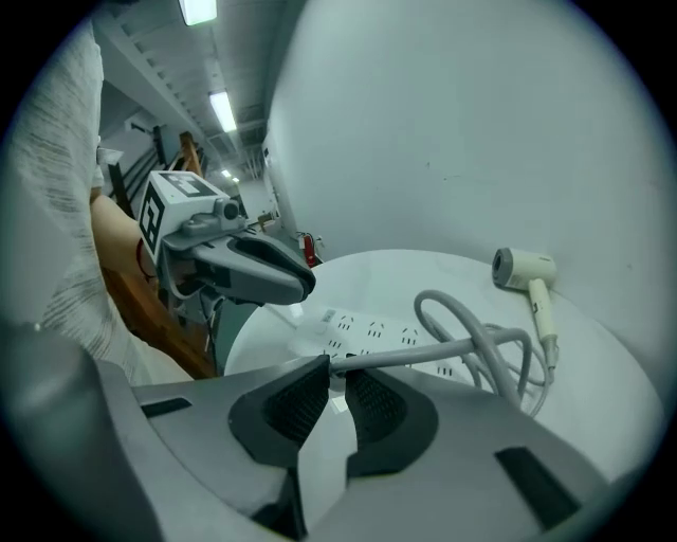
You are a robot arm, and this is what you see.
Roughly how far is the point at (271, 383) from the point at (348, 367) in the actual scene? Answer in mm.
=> 48mm
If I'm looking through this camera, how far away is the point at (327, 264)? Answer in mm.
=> About 431mm.
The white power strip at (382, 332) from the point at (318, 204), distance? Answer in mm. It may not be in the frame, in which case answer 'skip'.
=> About 1207mm, straight-line.
